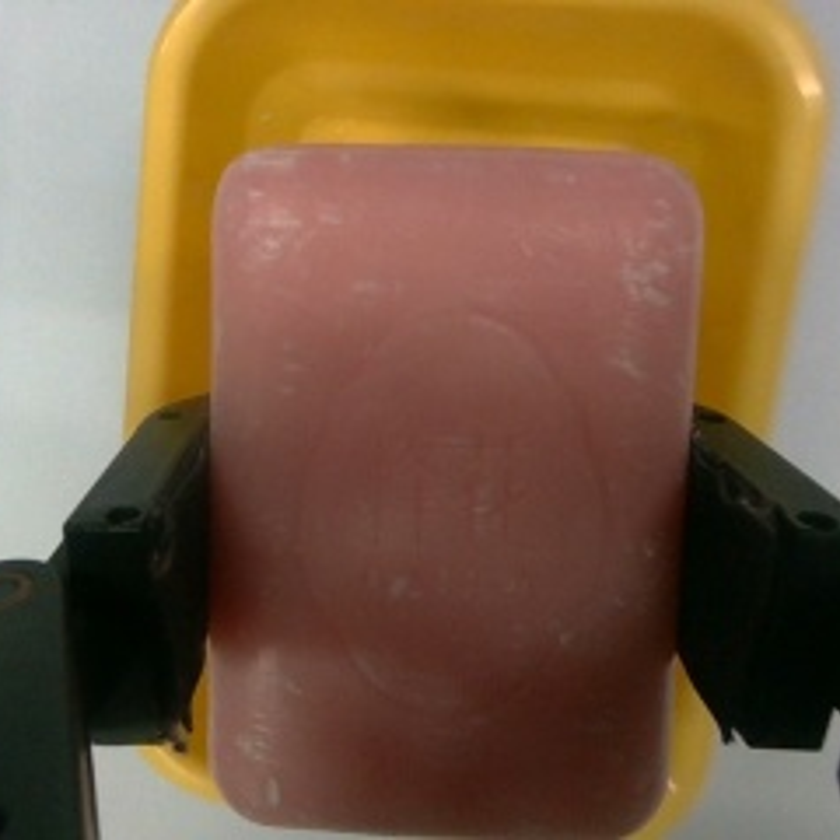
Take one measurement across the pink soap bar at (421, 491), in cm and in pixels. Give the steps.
True size ~ 5.0 cm
Opposite edges: (213, 487), (679, 496)
Apparent size = sqrt((679 - 213)**2 + (496 - 487)**2) = 466 px
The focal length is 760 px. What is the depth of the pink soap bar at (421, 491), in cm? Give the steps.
Distance = focal length * true size / apparent size = 760 * 5.0 / 466 = 8.2 cm
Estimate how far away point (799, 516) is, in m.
0.069
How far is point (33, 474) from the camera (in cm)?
15.8
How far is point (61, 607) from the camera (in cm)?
6.5
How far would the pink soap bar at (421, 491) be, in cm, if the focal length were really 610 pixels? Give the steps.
Distance = focal length * true size / apparent size = 610 * 5.0 / 466 = 6.5 cm
